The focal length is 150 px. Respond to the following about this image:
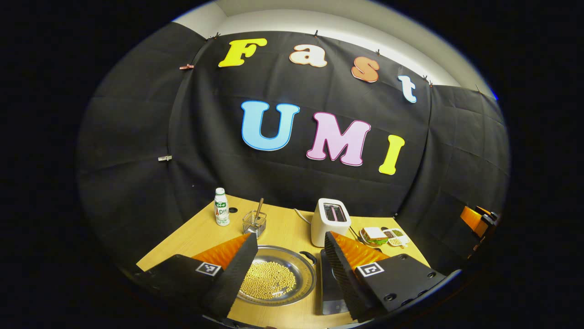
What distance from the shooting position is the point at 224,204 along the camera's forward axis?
21.43 inches

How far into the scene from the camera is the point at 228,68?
673mm

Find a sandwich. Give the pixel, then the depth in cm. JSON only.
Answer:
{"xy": [375, 236], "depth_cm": 54.3}

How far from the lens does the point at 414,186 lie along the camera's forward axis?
34.87 inches

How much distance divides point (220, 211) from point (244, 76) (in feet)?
2.805

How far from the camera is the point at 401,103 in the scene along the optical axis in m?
0.743

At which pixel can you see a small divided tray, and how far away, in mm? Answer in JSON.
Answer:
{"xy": [395, 236], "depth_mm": 553}

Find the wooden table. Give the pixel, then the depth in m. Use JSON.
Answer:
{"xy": [283, 224], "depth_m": 0.681}

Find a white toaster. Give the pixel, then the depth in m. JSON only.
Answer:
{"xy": [330, 220], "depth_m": 0.503}

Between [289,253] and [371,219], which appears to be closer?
[289,253]

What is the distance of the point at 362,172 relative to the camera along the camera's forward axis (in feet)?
2.826

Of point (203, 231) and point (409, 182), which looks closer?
point (203, 231)

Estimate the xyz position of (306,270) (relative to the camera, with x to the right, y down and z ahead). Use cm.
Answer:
(3.6, 36.8, 35.5)

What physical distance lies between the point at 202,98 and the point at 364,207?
4.500ft

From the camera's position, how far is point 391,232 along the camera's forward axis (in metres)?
0.605

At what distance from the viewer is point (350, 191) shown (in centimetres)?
89.6

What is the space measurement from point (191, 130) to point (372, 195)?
130.7cm

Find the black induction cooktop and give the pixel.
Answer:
(329, 288)

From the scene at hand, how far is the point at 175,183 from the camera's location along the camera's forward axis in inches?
28.94

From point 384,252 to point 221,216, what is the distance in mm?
755

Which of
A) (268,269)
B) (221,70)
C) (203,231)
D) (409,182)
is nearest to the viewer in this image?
(268,269)

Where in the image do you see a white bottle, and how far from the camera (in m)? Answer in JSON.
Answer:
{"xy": [221, 207], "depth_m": 0.534}

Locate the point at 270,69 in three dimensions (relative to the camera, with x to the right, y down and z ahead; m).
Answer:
(-0.149, -0.679, 0.702)
